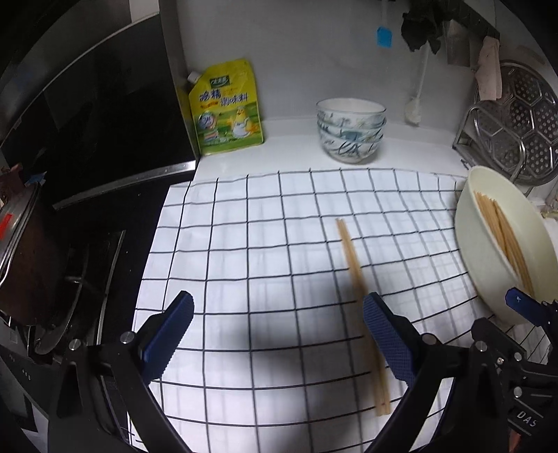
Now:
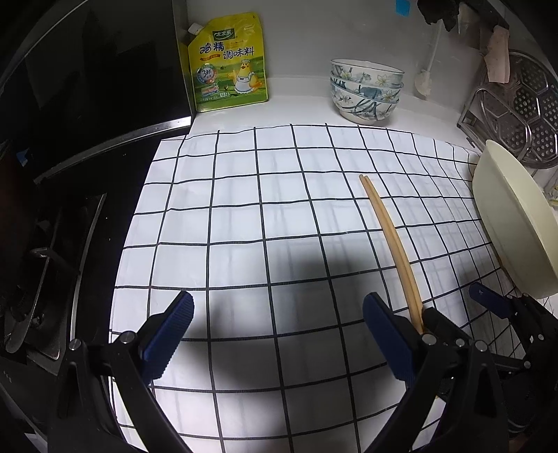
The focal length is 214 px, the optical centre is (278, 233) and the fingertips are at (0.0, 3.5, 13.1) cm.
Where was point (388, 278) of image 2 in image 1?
[347, 311]
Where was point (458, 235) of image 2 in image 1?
[428, 269]
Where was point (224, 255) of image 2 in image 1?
[217, 289]
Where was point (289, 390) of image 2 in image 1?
[258, 391]
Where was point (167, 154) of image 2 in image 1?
[175, 200]
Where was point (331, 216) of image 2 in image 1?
[304, 259]
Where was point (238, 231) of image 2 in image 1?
[228, 271]
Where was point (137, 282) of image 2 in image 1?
[152, 306]
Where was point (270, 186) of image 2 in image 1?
[256, 232]
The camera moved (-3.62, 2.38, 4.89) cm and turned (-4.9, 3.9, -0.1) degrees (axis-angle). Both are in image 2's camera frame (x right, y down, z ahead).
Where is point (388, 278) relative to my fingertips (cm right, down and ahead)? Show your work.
Match in image 1: (347, 311)
Lens distortion: too large to triangulate
Depth by eye ≈ 16.1 cm
Right of the camera ≈ 9.3 cm
Down from the camera ≈ 3.7 cm
Offset = (right, down, depth) - fingertips = (9.3, 3.7, 16.1) - (0.0, 3.5, 13.1) = (9.3, 0.2, 3.0) cm
Between the fingers? no
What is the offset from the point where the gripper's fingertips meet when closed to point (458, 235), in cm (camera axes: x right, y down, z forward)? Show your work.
Match in image 1: (428, 269)
Lens distortion: too large to triangulate
Depth by eye ≈ 18.6 cm
Right of the camera ≈ 21.2 cm
Down from the camera ≈ 0.2 cm
Offset = (right, down, depth) - fingertips = (21.2, 0.2, 18.6) - (0.0, 3.5, 13.1) = (21.2, -3.3, 5.5) cm
Between the fingers? no
